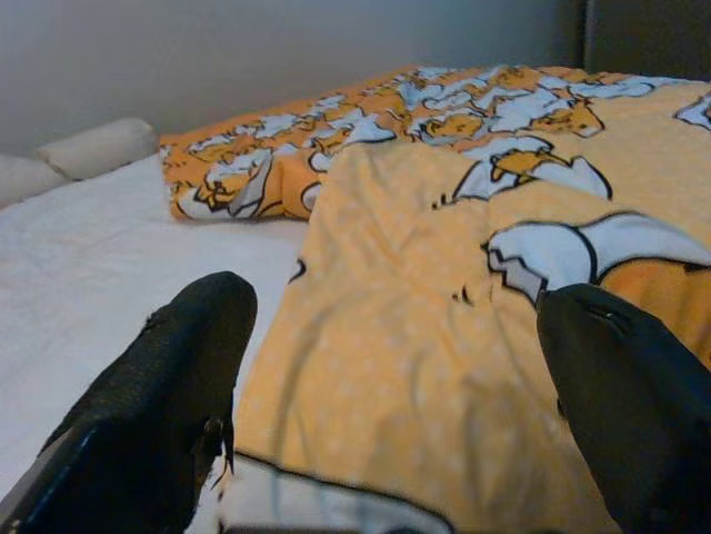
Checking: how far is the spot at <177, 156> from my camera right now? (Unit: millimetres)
1068mm
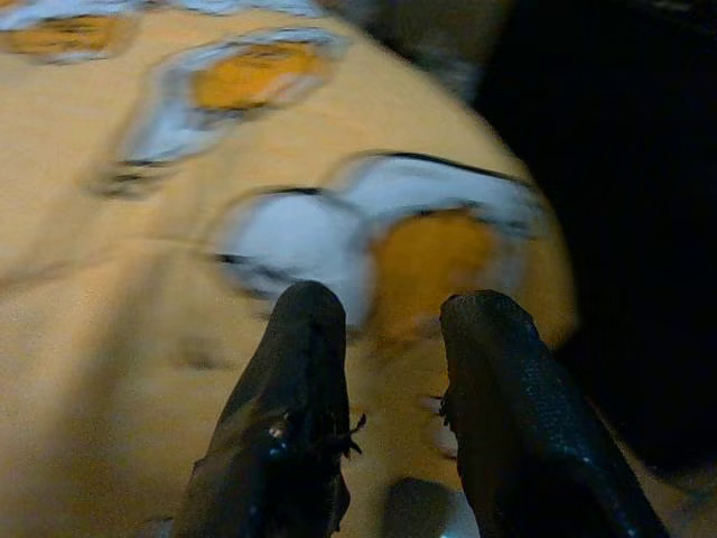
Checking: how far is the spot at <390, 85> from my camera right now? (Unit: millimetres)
342mm
